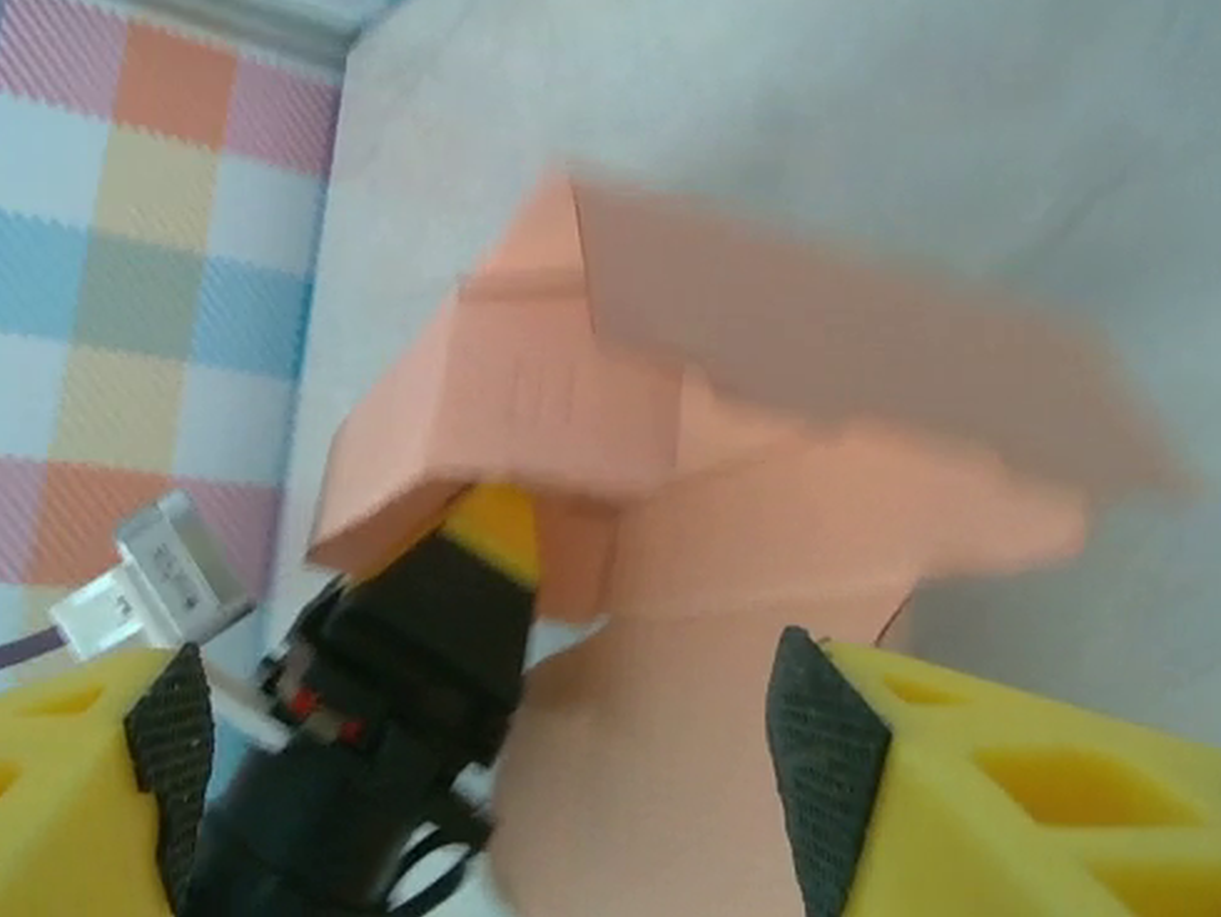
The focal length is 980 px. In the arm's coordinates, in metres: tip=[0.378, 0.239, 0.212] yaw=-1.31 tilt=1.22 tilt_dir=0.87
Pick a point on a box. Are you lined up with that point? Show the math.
Box: pixel (836, 350)
Spot straight below the gripper: right of the picture
Gap right in the picture ≈ -0.003 m
Gap up in the picture ≈ 0.051 m
Picture right, in the arm's axes = (cos(yaw), sin(yaw)) = (cos(-1.31), sin(-1.31)) = (0.258, -0.966)
Picture up, in the arm's axes = (-sin(yaw), cos(yaw)) = (0.966, 0.258)
Move = gap right · picture right + gap up · picture up = -0.003 · (0.258, -0.966) + 0.051 · (0.966, 0.258) = (0.048, 0.016) m
Target = tip + move = (0.378, 0.239) + (0.048, 0.016) = (0.426, 0.255) m
Length of the move = √(0.048² + 0.016²) = 0.051 m
Lined up (within 0.02 m)? 0.051 ≥ 0.02, so no
